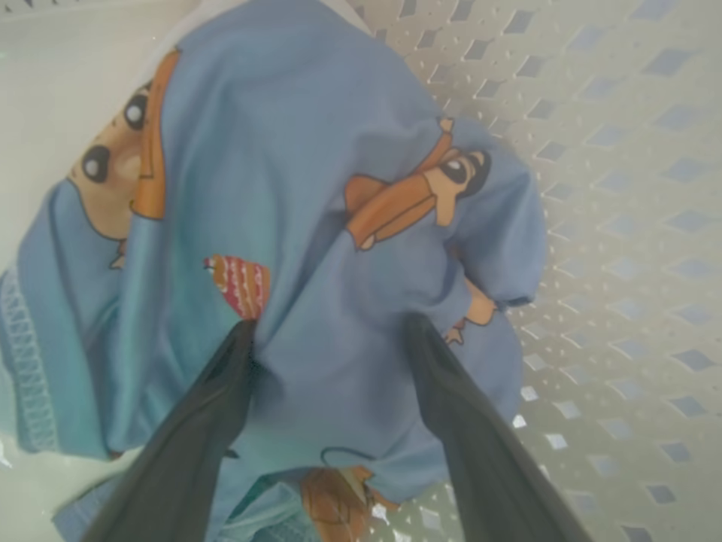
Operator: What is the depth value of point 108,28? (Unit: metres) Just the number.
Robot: 0.100
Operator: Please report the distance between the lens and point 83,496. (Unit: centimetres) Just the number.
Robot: 12.4
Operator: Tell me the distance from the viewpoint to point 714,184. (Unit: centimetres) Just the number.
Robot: 8.0
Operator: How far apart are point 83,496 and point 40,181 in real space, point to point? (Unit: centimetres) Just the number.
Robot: 11.1
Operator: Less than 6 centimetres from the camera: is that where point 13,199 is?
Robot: No.
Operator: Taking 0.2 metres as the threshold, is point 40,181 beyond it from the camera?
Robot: No.
